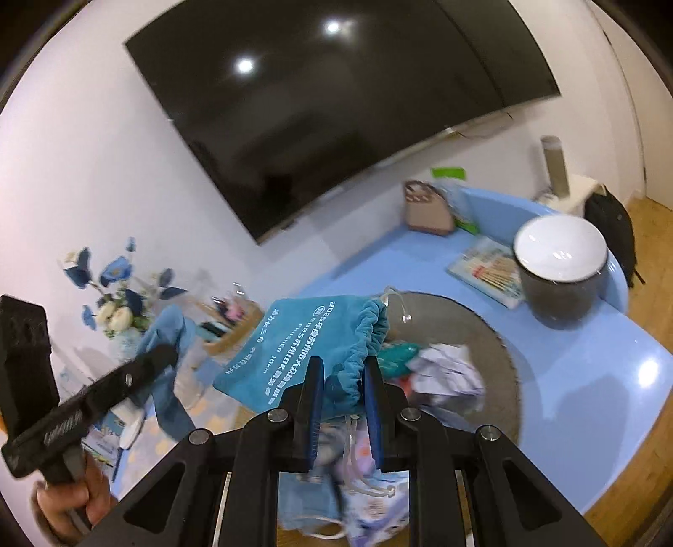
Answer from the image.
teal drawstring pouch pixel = 307,337
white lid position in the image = 560,269
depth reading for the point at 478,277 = 32 centimeters.
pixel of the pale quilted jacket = Pale quilted jacket not found.
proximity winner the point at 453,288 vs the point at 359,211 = The point at 453,288.
